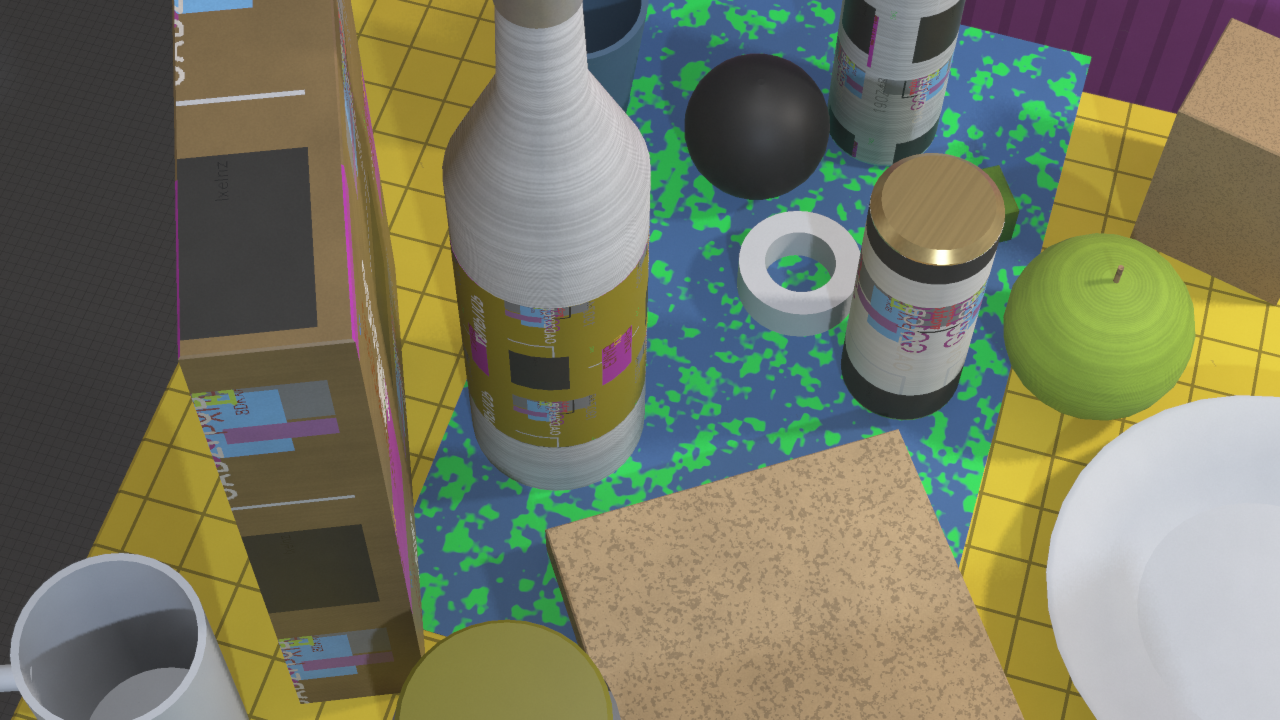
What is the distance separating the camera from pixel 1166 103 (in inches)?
58.91

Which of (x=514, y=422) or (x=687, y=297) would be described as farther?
(x=687, y=297)

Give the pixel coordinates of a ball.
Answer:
[756,126]

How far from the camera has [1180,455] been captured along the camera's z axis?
35.72 inches

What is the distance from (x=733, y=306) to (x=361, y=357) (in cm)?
34.0

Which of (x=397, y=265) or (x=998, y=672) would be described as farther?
(x=397, y=265)

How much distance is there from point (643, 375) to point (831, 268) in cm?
12.6

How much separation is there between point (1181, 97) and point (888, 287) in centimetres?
71.8

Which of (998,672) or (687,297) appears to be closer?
(998,672)

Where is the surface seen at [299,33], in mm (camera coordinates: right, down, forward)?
(-110, -105, 681)

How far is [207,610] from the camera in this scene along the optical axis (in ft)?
2.90

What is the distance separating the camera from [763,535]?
88.0cm

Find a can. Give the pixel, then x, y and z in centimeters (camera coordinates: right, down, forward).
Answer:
(920, 283), at (11.0, -3.0, 83.1)

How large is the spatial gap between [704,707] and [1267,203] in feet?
1.07

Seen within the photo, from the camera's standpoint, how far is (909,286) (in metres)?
0.84

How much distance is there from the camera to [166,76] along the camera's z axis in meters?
2.04

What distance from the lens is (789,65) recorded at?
95.4cm

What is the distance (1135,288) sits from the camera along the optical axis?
879 mm

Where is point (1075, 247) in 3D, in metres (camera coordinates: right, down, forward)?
(0.185, -0.048, 0.896)
